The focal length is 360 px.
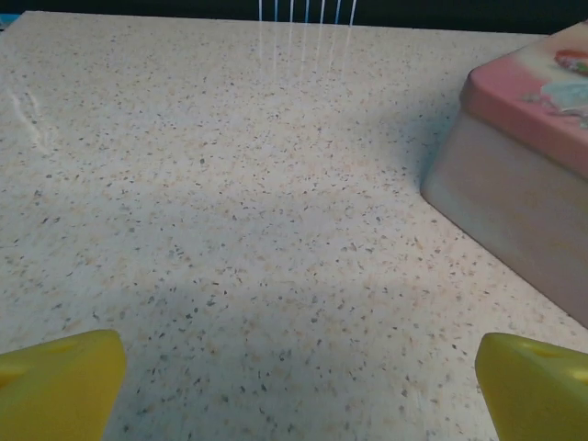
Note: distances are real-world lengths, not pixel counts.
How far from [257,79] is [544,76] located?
0.736 feet

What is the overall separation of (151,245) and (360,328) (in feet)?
0.41

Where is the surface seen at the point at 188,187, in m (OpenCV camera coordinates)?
(-0.069, -0.021, 0.235)

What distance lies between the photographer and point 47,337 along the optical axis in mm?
167

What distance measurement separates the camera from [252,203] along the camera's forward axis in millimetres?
229

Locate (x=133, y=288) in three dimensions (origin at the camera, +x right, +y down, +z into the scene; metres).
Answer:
(-0.084, 0.036, 0.186)

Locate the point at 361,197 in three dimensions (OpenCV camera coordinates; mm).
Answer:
(45, -15, 238)

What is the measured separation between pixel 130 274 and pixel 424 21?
1.500ft

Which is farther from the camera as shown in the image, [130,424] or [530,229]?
[530,229]

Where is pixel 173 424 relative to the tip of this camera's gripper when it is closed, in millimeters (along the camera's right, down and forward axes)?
(-51, 51, 54)

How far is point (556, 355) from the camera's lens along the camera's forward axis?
0.08 m

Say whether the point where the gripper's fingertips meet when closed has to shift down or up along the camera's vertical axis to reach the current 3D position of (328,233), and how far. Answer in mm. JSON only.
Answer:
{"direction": "up", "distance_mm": 26}

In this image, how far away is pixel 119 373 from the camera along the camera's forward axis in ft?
0.30

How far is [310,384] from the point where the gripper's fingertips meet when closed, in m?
0.08

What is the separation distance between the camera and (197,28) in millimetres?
388

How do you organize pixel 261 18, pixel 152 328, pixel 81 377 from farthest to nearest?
pixel 261 18
pixel 152 328
pixel 81 377

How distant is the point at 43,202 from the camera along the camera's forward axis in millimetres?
219

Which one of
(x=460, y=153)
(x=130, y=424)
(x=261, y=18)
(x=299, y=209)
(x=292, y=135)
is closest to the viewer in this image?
(x=130, y=424)

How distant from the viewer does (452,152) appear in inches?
8.05

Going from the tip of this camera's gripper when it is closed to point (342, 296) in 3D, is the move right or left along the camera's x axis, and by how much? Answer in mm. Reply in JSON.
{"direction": "right", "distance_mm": 24}

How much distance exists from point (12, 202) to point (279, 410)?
0.663ft

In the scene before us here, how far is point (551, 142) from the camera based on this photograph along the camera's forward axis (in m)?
0.16

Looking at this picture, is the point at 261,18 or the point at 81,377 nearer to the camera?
the point at 81,377

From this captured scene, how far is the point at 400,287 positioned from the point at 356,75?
229mm

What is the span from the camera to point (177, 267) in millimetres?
195

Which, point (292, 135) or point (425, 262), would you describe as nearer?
point (425, 262)

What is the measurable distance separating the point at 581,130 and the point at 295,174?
156 millimetres
